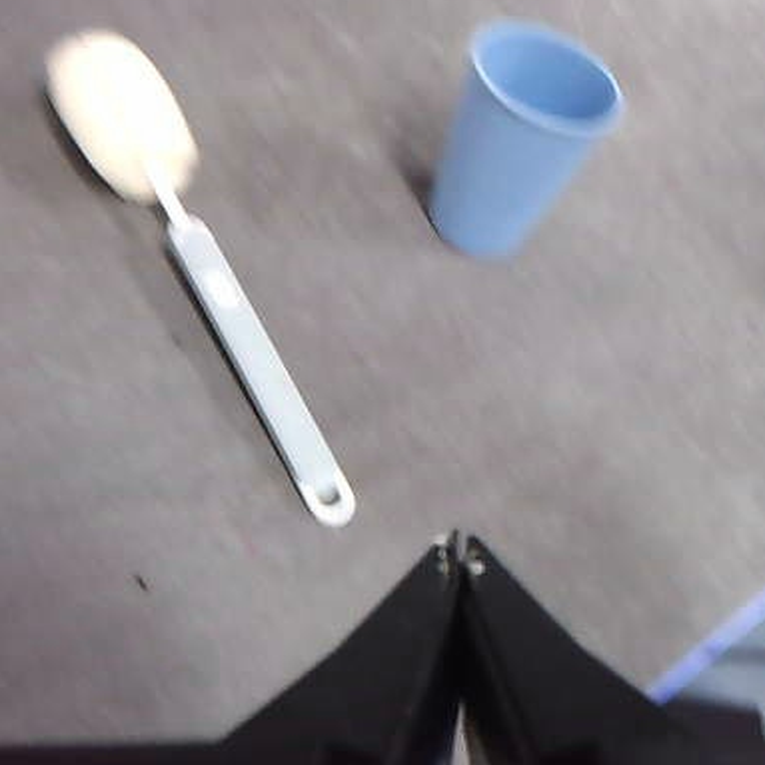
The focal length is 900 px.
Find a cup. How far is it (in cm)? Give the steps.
Location: (494, 162)
Endpoints: (498, 256), (557, 34)
Size in pixels = sqrt((557 - 498)^2 + (256 - 34)^2) = 230 px
Real size: about 12.0 cm
Depth = focal length * real size / size in pixels = 900 * 12.0 / 230 = 47.0 cm
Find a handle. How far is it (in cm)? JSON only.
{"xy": [326, 492], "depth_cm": 38.7}
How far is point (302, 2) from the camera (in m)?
0.60
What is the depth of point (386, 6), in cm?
63.1
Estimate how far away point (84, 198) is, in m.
0.44
